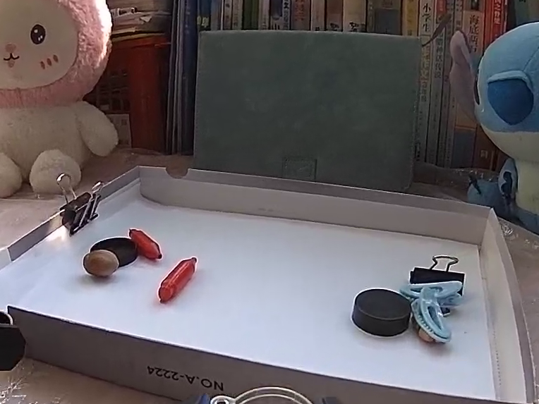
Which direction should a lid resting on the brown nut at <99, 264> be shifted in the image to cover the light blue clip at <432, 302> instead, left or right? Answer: Right
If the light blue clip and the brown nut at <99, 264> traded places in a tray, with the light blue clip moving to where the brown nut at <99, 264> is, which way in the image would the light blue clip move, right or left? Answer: Left
